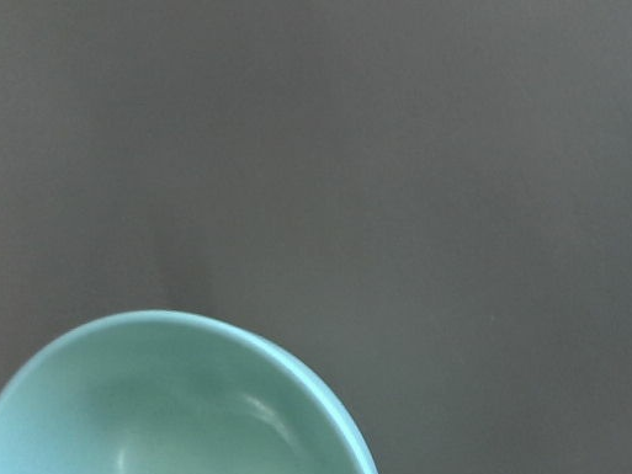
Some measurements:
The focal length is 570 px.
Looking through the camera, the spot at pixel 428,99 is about 19.7 centimetres away.
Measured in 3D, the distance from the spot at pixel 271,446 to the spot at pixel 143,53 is 15.7 centimetres.
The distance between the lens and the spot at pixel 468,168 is 19.2 centimetres.
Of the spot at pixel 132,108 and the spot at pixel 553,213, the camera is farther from the spot at pixel 132,108.
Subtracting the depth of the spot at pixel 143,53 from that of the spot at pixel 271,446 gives -3.6 centimetres.
